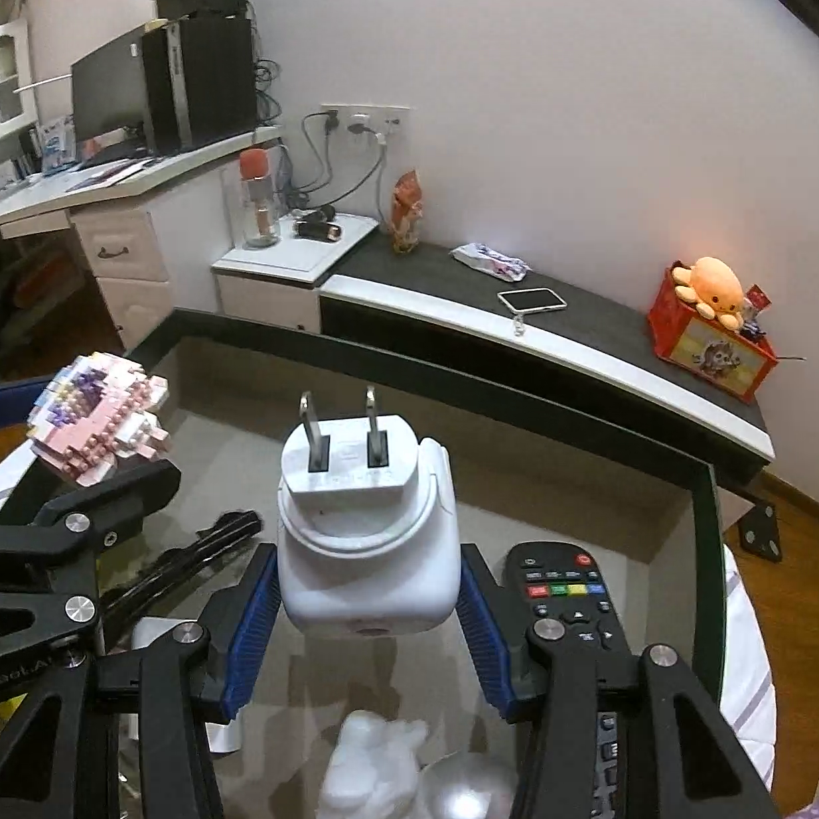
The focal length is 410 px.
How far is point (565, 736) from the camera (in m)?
0.05
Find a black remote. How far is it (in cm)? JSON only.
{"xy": [558, 579], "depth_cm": 14.5}
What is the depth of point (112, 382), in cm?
12.7
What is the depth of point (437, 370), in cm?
16.7
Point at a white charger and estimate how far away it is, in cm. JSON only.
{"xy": [366, 540], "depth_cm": 8.6}
